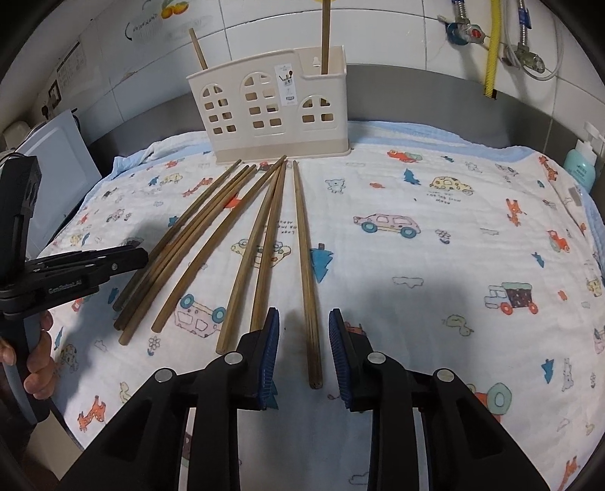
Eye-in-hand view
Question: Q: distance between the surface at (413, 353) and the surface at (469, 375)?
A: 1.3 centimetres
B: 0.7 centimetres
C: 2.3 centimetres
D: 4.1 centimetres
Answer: D: 4.1 centimetres

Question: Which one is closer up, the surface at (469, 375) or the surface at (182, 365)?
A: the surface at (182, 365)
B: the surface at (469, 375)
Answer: B: the surface at (469, 375)

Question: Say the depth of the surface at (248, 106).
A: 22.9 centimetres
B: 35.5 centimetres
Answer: A: 22.9 centimetres

